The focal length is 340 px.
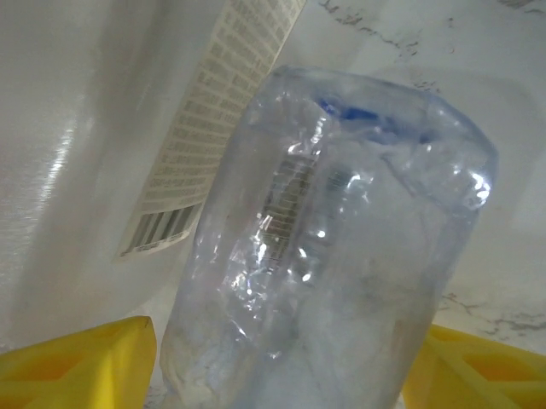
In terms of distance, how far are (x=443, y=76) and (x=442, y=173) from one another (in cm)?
2.6

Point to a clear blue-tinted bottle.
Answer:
(324, 256)

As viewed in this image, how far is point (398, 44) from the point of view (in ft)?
0.302

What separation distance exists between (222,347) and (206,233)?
37 mm

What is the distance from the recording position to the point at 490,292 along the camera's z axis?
9.3 centimetres

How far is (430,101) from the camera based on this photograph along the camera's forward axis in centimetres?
9.1

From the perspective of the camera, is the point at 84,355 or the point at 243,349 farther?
the point at 243,349

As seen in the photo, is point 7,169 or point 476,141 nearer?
point 476,141

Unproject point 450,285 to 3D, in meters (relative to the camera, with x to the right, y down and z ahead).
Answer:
(0.051, 0.022, 0.095)

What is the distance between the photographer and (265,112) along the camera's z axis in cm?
10.3

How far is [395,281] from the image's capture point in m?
0.093

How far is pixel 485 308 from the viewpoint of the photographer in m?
0.093

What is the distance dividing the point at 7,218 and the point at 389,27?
0.161 metres

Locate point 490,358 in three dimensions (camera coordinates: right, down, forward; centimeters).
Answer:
(4.6, 3.2, 7.0)

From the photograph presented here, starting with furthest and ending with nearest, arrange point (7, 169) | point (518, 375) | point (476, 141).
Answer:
point (7, 169)
point (476, 141)
point (518, 375)

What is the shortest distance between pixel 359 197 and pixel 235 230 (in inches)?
1.55

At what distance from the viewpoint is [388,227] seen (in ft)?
0.305

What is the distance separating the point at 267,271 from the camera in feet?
0.333
